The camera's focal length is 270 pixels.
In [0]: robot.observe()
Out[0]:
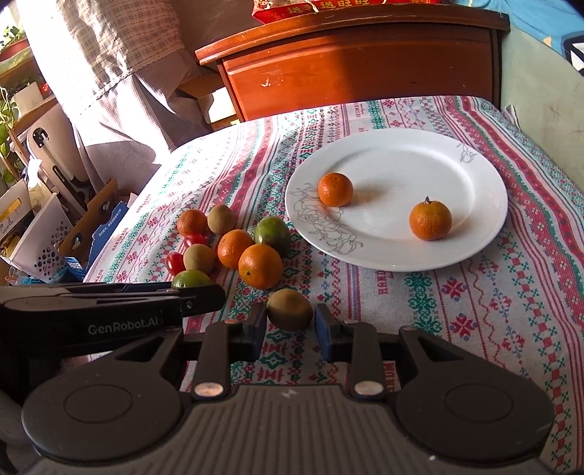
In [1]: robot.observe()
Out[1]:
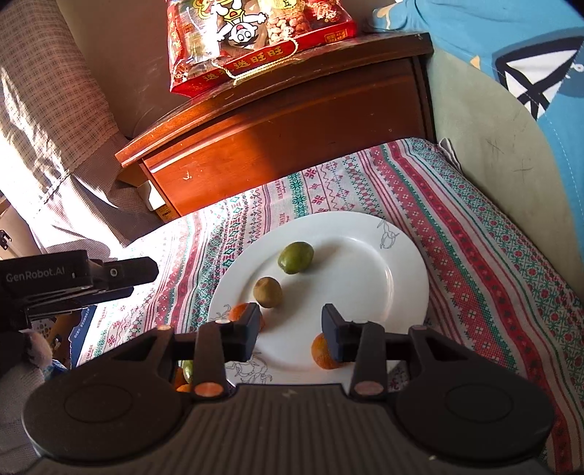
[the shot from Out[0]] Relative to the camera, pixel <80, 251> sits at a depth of 51 cm.
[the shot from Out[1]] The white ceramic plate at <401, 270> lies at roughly 21 cm from the camera.
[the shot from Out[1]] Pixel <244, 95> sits 30 cm from the camera.
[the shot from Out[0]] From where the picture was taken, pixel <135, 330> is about 10 cm away.
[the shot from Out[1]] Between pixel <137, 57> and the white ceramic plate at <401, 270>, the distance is 87 cm.
